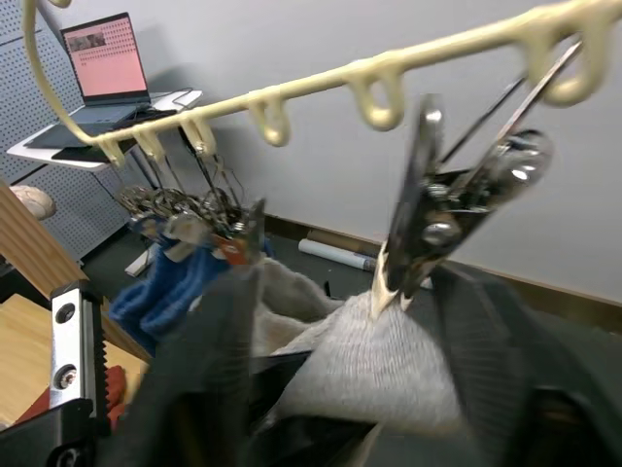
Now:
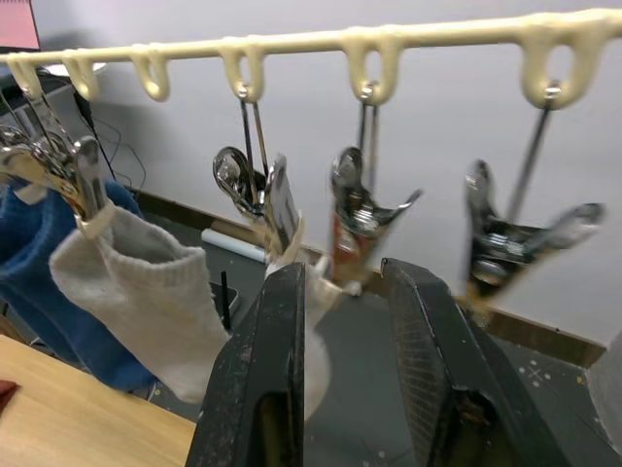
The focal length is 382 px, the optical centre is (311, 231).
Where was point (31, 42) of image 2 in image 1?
[139, 85]
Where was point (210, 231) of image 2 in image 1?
[307, 240]
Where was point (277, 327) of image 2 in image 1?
on the gripper
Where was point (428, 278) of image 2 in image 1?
on the gripper
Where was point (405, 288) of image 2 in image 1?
on the gripper
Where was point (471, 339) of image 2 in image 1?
on the gripper
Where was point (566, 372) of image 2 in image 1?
out of view
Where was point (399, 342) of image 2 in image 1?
on the gripper
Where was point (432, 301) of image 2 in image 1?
on the gripper
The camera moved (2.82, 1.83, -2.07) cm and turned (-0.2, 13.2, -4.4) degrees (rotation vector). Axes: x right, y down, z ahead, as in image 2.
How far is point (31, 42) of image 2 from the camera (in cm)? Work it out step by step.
In image 1: (139, 85)
Lens distortion: small
Without the rotation = (139, 85) rotated by (0.2, -13.2, 4.4) degrees = (33, 44)
Shift in x = 33 − 31 = 2 px, too small to triangulate
Depth by eye ≈ 104.3 cm
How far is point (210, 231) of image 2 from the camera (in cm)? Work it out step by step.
In image 1: (307, 240)
Lens distortion: small
Without the rotation = (307, 240) rotated by (0.2, -13.2, 4.4) degrees = (217, 235)
Shift in x = 217 − 210 = 7 px, too small to triangulate
Depth by eye ≈ 139.0 cm
